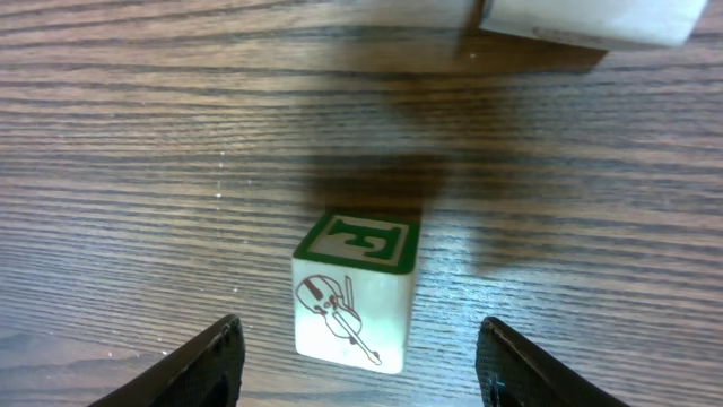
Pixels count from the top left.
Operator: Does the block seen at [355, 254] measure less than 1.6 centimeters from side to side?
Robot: No
